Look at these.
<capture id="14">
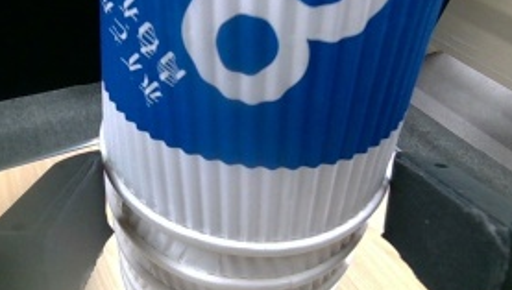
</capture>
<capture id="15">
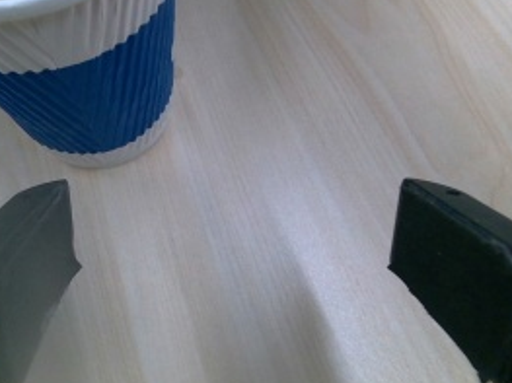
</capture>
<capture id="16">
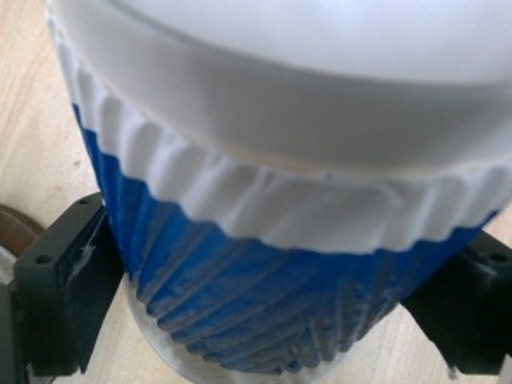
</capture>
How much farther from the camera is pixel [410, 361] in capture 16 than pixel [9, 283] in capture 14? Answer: 13.8 cm
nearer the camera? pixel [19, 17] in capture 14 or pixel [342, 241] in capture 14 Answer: pixel [342, 241] in capture 14
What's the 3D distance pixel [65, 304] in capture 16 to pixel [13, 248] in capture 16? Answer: approx. 12.4 cm
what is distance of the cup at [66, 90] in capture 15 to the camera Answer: approx. 10.1 cm
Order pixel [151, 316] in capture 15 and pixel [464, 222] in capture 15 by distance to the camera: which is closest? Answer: pixel [464, 222] in capture 15
